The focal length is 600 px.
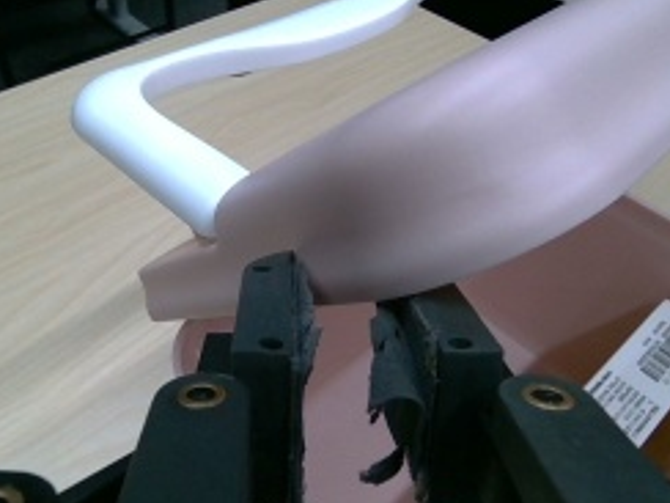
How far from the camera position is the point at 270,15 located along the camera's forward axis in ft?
2.123

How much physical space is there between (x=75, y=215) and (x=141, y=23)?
1.661 metres

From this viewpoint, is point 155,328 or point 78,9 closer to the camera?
point 155,328

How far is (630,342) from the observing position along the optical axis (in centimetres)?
26.5

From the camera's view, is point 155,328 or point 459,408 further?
point 155,328

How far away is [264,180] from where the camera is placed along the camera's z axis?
11.3cm

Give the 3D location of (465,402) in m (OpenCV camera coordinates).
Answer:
(0.017, 0.019, 0.077)

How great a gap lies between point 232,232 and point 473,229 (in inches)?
2.35

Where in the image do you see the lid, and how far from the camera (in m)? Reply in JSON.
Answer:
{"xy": [534, 122], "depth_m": 0.087}

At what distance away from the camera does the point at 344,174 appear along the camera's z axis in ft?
0.303

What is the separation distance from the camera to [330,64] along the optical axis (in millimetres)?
589

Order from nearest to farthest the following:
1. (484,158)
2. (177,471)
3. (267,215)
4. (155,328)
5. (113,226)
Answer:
(177,471), (484,158), (267,215), (155,328), (113,226)

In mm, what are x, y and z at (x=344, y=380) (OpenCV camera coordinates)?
(5, 75, 344)

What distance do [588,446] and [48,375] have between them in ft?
1.066

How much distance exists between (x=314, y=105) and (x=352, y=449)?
32.6cm

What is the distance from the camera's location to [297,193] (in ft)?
0.330

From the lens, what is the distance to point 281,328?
0.265 feet

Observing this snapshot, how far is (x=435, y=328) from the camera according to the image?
0.082 m
